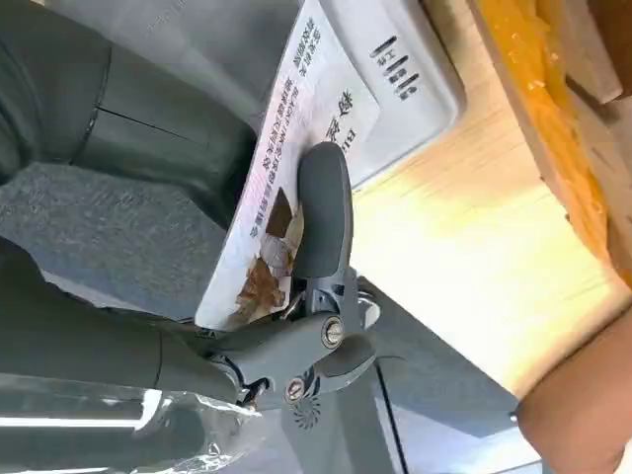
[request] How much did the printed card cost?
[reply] Can't tell from the photo.
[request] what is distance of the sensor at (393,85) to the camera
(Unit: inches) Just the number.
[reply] 6.0
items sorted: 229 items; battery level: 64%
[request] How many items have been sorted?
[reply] 229 items have been sorted.
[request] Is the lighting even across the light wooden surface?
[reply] No, part of it is overexposed.
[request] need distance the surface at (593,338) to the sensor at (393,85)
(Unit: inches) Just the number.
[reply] 15.6
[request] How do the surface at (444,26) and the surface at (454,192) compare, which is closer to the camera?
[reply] surface at (444,26)
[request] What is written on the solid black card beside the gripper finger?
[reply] The card isn't solid black; it is mostly white with dark printed characters and a brownish picture.
